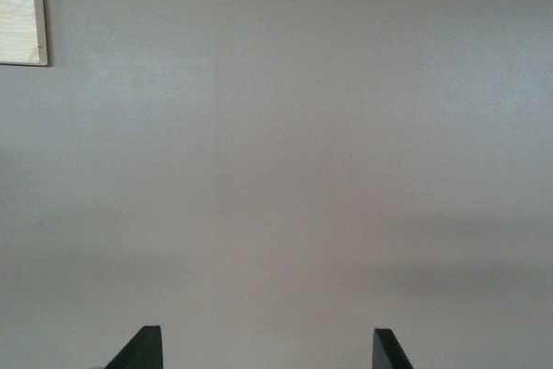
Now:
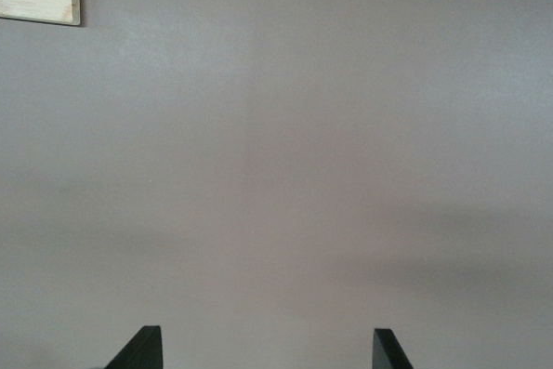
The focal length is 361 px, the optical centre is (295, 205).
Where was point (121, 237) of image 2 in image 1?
[98, 269]
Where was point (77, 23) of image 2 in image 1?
[44, 64]
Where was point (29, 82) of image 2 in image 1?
[0, 122]
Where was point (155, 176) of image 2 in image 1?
[129, 206]
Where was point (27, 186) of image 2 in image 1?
[2, 224]
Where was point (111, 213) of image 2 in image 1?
[87, 246]
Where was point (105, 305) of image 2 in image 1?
[86, 339]
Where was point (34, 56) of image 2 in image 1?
[4, 97]
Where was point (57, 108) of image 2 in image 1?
[28, 146]
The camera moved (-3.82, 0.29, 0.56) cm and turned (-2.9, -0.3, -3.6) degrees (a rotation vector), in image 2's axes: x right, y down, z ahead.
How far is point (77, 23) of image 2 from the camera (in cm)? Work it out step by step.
In image 1: (44, 64)
Lens distortion: small
Corrected for the turn = (44, 64) rotated by (2.9, 0.3, 3.6) degrees = (51, 27)
Disparity in x = 51 - 77 = -26 px
Pixels from centre = 51 - 295 = -244 px
Depth = (focal length * move right - pixels from centre * move ahead) / disparity = (361 * (-3.82) - (-244) * 0.56) / (-26) = (-1379.02 - (-136.64)) / (-26) = -1242.38 / (-26) = 47.8 cm
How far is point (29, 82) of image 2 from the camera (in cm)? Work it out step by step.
In image 1: (0, 122)
Lens distortion: small
Corrected for the turn = (0, 122) rotated by (2.9, 0.3, 3.6) degrees = (5, 84)
Disparity in x = 5 - 29 = -24 px
Pixels from centre = 5 - 295 = -290 px
Depth = (focal length * move right - pixels from centre * move ahead) / disparity = (361 * (-3.82) - (-290) * 0.56) / (-24) = (-1379.02 - (-162.4)) / (-24) = -1216.62 / (-24) = 50.7 cm
